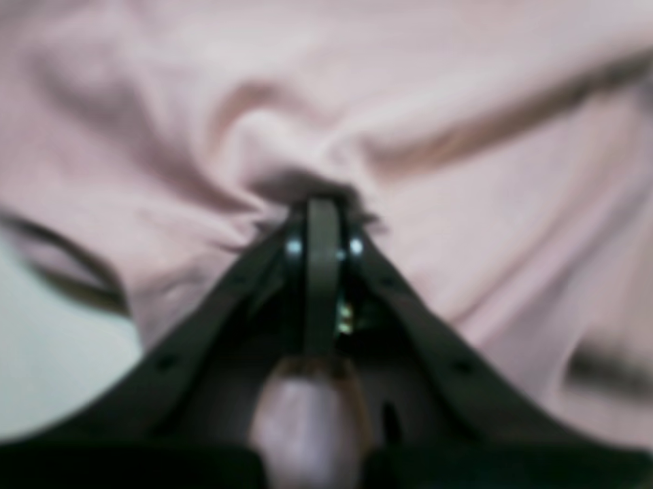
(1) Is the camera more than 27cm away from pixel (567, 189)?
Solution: no
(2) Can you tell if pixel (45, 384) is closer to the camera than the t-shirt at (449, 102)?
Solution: yes
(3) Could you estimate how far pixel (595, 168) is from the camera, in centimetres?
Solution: It's 15.8cm away.
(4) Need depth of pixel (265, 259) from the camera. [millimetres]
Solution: Approximately 94mm.
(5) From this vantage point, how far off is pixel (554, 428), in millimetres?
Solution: Estimated at 52mm.
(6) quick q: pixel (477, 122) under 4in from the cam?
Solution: no
